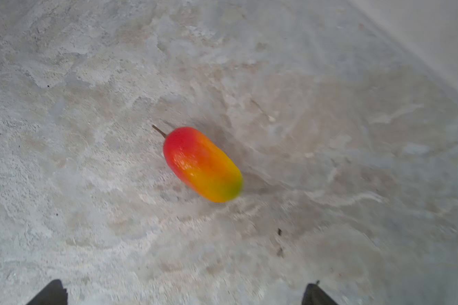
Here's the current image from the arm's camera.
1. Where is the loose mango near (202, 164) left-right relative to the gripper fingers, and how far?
0.3 in to the right, roughly.
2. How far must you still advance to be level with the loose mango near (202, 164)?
Around 4.4 in forward.
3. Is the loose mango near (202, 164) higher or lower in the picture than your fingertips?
The loose mango near (202, 164) is higher in the picture.
